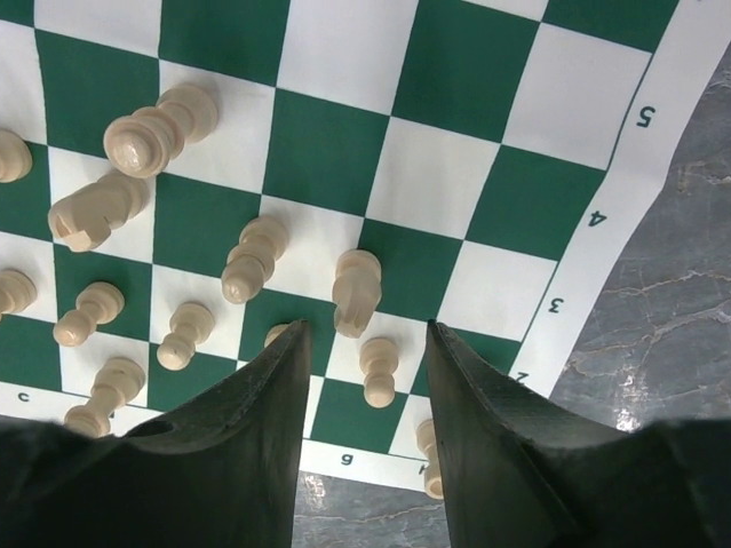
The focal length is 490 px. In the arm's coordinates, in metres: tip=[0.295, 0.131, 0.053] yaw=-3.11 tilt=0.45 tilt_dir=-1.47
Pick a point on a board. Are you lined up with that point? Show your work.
Board: at (449, 132)
Going straight down, the gripper lands at: (368, 323)
Error right in the picture: about 0.026 m
Error up in the picture: about 0.053 m
Picture right, in the arm's axes = (cos(yaw), sin(yaw)) = (cos(-3.11), sin(-3.11)) = (-1.000, -0.032)
Picture up, in the arm's axes = (-sin(yaw), cos(yaw)) = (0.032, -1.000)
Move = error right * picture right + error up * picture up = 0.026 * (-1.000, -0.032) + 0.053 * (0.032, -1.000) = (-0.024, -0.054) m
Target = tip + move = (0.295, 0.131) + (-0.024, -0.054) = (0.271, 0.077) m
Distance to move = sqrt((-0.024)^2 + (-0.054)^2) = 0.059 m
Lined up (within 0.02 m)? 0.059 >= 0.02, so no
